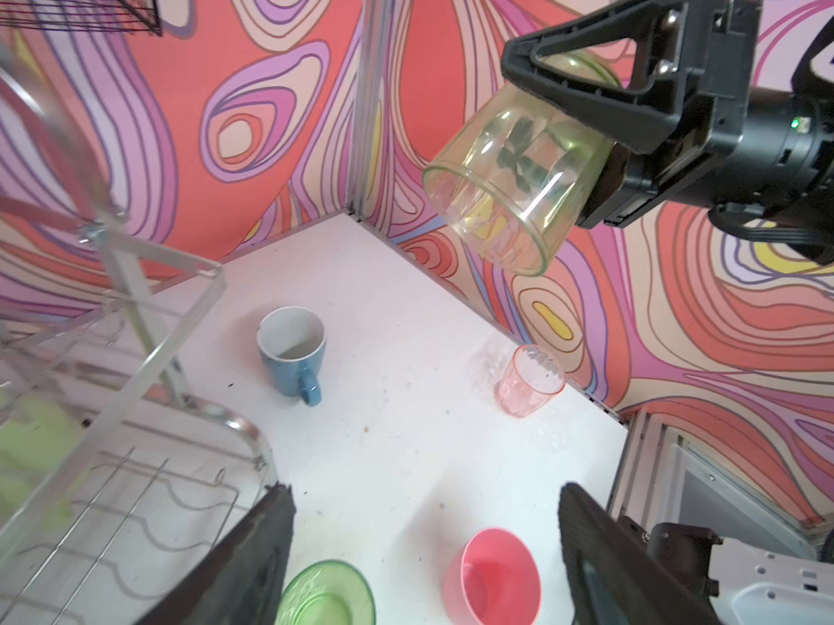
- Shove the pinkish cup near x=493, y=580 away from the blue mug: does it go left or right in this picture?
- right
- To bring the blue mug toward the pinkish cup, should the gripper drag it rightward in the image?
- yes
